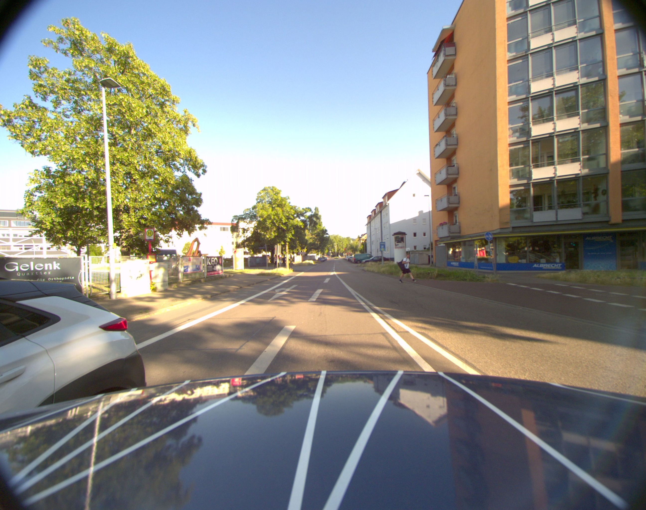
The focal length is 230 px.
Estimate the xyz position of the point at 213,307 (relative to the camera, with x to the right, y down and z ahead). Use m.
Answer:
(-4.17, 1.87, 8.52)

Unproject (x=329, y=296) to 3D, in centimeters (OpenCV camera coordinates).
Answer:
(22, 165, 956)

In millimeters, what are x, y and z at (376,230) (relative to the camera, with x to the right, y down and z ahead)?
(14733, -7712, 64008)

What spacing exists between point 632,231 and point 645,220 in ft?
2.48

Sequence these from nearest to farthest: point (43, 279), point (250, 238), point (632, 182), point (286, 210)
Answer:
1. point (43, 279)
2. point (632, 182)
3. point (286, 210)
4. point (250, 238)

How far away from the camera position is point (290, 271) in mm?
25545

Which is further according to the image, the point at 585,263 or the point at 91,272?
the point at 585,263

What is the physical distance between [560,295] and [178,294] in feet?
53.7

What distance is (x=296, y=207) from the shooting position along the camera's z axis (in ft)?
79.8

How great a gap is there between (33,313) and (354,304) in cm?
724

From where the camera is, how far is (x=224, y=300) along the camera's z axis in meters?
9.84

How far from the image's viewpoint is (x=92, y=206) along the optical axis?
427 inches

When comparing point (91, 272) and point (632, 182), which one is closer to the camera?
point (91, 272)

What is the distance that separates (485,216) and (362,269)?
13400mm

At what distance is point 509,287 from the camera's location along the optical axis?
35.6 ft

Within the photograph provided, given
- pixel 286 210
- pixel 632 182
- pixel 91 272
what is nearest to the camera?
pixel 91 272

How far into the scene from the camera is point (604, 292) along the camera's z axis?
30.1 ft

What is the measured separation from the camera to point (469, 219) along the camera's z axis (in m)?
19.7

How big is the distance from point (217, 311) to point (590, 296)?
13.7 meters

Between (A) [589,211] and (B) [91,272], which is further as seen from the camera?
(A) [589,211]

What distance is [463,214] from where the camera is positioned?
20644 mm

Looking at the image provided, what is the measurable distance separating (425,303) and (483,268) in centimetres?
1291

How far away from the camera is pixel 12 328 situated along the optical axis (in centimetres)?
135
